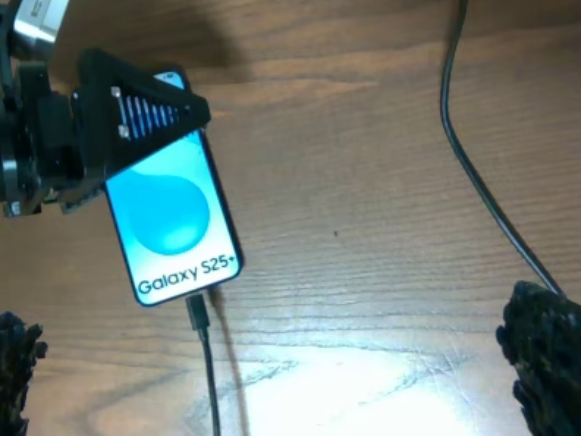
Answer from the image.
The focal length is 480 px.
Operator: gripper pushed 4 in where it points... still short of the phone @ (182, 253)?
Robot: Yes.
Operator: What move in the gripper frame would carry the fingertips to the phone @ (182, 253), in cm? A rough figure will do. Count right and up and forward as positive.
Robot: (-5, -12, 21)
